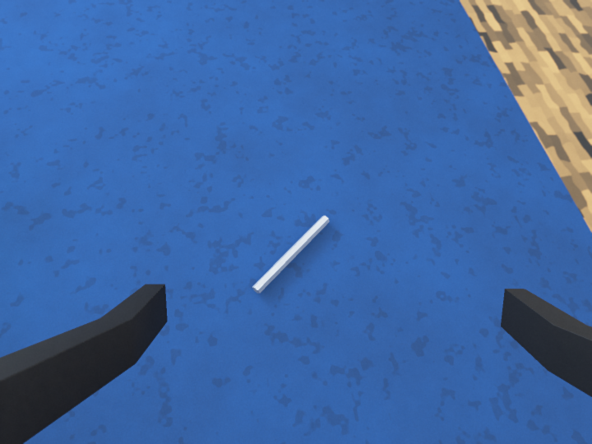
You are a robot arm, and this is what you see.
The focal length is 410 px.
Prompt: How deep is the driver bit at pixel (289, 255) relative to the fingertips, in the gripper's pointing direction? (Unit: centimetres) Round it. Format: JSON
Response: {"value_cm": 11}

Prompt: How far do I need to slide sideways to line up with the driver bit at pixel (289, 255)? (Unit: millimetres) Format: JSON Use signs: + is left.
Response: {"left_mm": 17}

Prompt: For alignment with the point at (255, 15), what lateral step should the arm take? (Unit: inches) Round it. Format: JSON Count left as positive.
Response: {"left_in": 2}

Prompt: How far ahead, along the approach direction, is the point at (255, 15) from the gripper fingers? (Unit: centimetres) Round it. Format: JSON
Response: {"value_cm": 25}

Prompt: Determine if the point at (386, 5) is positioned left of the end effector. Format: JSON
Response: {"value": false}

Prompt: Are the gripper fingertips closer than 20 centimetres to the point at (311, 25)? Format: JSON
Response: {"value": false}

